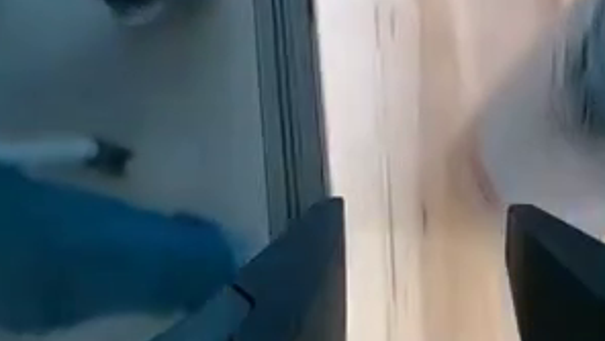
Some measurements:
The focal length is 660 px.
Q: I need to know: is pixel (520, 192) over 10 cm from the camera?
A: Yep.
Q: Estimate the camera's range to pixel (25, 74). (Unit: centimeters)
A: 111.3 cm.
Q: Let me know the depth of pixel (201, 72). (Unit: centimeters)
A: 109.8 cm.
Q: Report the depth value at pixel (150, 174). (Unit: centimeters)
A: 107.8 cm.
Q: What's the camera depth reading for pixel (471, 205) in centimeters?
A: 23.1 cm.
